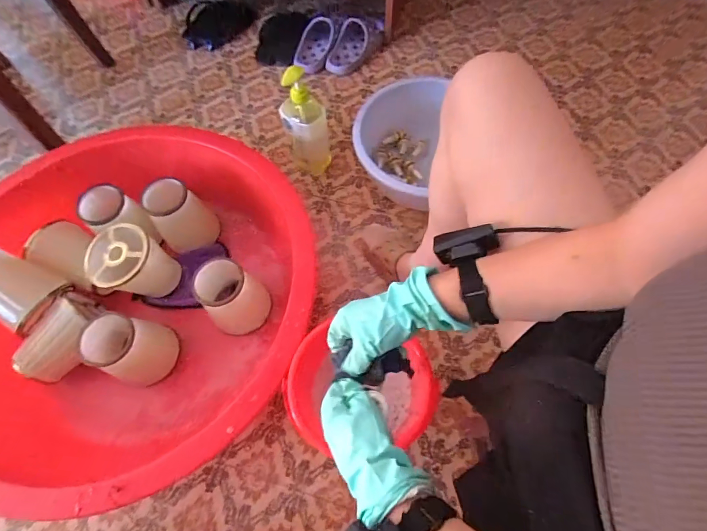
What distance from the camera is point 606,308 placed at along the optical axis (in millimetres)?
347

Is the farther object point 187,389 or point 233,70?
point 233,70

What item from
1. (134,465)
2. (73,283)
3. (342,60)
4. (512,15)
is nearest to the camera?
(134,465)

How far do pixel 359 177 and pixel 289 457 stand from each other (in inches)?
26.06

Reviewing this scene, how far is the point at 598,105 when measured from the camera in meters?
1.11

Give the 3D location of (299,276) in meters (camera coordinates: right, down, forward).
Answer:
(-0.095, 0.019, 0.668)

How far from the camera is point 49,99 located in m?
1.14

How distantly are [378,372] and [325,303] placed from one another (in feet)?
1.26

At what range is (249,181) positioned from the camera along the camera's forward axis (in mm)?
786

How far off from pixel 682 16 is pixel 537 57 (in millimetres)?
574

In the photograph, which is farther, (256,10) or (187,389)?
(256,10)

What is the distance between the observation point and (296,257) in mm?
685

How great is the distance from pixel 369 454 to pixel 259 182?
0.56 meters

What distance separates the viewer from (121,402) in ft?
2.40

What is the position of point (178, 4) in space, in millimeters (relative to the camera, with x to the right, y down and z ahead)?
(-687, -1023, 1484)

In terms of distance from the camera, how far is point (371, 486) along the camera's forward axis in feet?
1.14

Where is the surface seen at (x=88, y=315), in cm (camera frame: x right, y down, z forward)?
(-50.4, 9.5, 72.0)

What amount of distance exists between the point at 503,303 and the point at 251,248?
64.2cm

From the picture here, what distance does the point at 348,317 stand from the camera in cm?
44.4

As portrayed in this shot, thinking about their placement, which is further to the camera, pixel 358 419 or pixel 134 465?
pixel 134 465

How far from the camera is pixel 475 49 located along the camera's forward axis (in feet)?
4.15

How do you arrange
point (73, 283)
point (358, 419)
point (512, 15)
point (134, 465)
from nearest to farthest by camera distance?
point (358, 419) → point (134, 465) → point (73, 283) → point (512, 15)

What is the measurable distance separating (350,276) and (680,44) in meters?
1.36
